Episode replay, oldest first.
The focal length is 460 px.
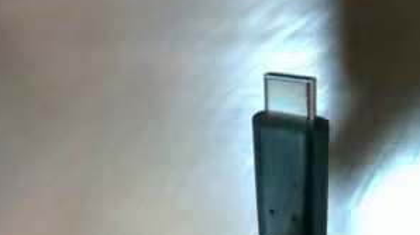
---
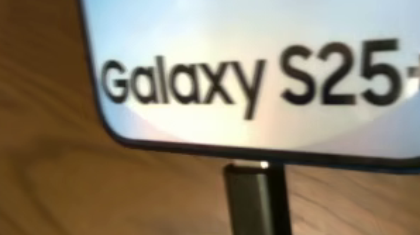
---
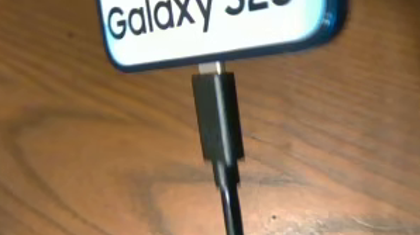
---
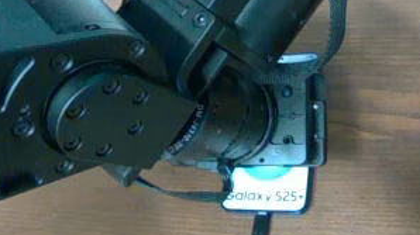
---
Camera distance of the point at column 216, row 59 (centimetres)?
21.1cm
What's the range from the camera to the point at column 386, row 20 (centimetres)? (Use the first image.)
8.0cm
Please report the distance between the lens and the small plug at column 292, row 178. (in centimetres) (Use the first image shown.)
8.2cm
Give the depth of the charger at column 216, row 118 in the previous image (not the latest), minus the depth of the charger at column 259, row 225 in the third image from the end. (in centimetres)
3.3cm
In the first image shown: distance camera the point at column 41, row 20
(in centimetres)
11.6cm
